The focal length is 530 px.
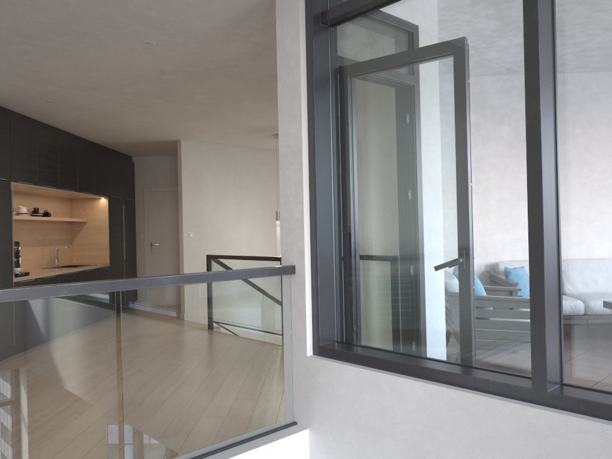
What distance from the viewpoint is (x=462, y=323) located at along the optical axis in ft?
7.93

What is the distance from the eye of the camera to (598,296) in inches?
78.8

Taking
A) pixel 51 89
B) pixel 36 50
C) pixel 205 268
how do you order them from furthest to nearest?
pixel 205 268 → pixel 51 89 → pixel 36 50

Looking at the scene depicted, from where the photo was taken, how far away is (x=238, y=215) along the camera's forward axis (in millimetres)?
8638

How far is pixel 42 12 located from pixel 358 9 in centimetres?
202

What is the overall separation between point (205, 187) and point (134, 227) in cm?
208

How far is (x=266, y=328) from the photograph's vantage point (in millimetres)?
2869

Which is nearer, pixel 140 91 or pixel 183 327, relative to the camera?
pixel 183 327

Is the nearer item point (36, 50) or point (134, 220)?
point (36, 50)

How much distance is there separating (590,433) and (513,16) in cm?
166

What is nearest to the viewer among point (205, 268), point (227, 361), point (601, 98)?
point (601, 98)

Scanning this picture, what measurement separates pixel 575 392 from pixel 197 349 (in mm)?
1648

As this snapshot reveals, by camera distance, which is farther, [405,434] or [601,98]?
[405,434]

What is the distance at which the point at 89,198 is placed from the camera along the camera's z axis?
835cm

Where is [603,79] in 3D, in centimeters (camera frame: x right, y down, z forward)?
(111, -56, 198)

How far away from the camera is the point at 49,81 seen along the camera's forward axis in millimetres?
4811

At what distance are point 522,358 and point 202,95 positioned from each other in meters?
4.20

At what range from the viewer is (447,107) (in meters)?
2.46

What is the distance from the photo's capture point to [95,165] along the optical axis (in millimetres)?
7900

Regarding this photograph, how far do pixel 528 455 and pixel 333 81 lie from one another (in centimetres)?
207

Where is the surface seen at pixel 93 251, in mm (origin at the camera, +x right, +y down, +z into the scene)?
(-3349, 353, 8355)

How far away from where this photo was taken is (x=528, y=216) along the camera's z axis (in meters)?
2.06

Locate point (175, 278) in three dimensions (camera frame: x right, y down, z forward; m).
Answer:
(-0.61, 0.23, 2.47)
